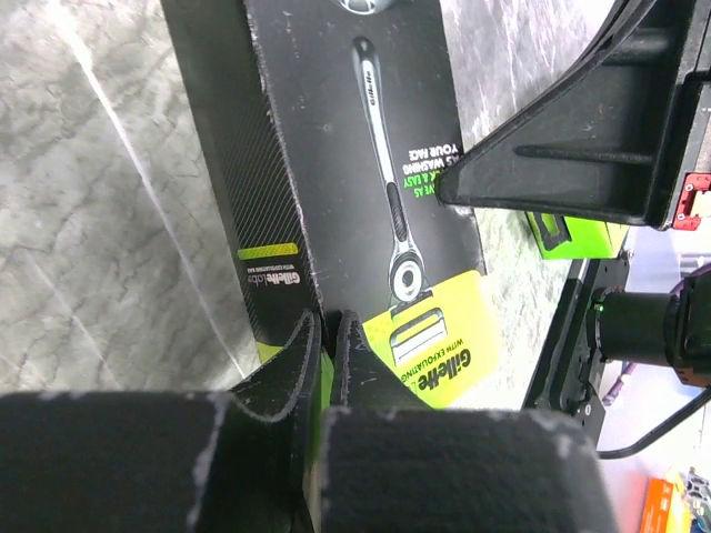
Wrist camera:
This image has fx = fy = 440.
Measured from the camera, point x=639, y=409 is 502 millimetres away.
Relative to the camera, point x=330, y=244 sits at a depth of 147 millimetres.
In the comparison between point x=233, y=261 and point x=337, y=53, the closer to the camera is point x=337, y=53.
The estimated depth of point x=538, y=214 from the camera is 312 millimetres.
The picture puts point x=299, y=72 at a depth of 139 millimetres.
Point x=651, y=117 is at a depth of 158 millimetres.
